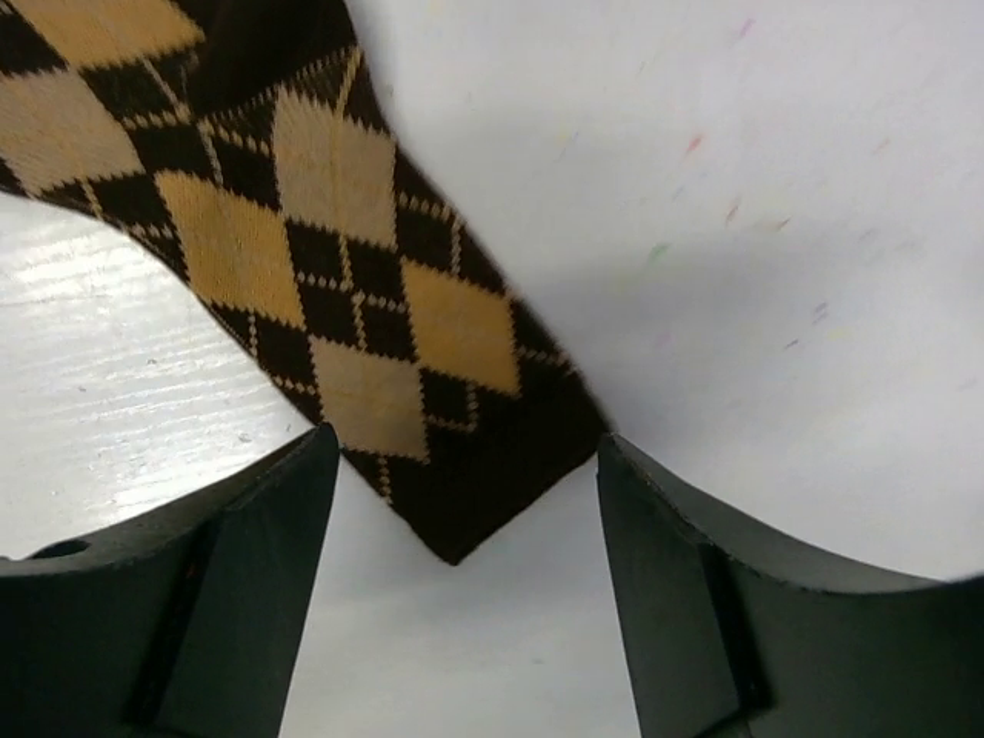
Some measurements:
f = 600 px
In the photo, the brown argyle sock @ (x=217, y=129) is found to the left of the gripper.
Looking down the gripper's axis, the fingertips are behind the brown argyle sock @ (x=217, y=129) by 75 mm.
